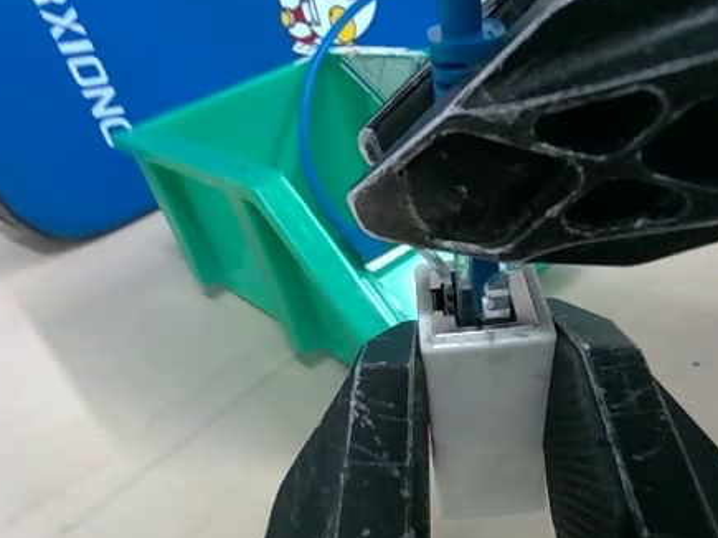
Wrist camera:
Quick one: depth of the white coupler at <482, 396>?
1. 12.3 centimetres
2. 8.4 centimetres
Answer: 2
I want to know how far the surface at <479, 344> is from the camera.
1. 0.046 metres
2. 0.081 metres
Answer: 2
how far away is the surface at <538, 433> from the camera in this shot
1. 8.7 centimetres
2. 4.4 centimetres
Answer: 1
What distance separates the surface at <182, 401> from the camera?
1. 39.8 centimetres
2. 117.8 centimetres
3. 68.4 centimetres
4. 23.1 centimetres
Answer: 4
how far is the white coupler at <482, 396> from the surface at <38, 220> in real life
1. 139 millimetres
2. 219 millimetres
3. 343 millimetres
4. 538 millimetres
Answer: 3
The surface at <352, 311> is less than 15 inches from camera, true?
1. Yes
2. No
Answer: 1
